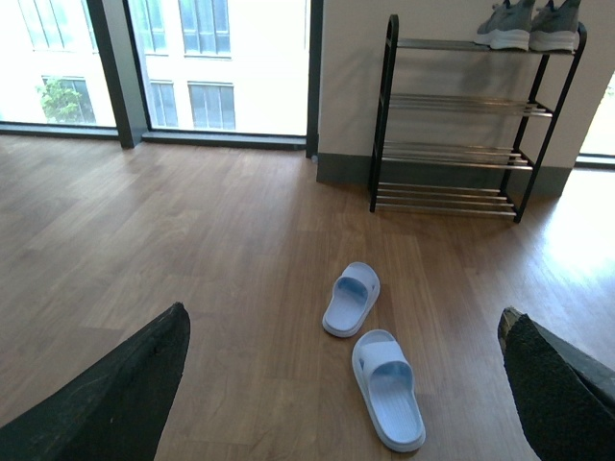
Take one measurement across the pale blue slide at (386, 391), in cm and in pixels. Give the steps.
True size ≈ 9.0 cm
Edges: (365, 400), (413, 382)
Apparent size = √((413 − 365)² + (400 − 382)²) = 51 px
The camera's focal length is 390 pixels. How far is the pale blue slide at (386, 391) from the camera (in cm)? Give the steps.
Distance = focal length × true size ÷ apparent size = 390 × 9.0 ÷ 51 = 68.8 cm
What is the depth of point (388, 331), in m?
0.79
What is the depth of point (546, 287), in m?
0.93
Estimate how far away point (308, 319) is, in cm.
81.6
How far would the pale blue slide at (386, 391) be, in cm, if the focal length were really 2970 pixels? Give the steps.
Distance = focal length × true size ÷ apparent size = 2970 × 9.0 ÷ 51 = 524.1 cm
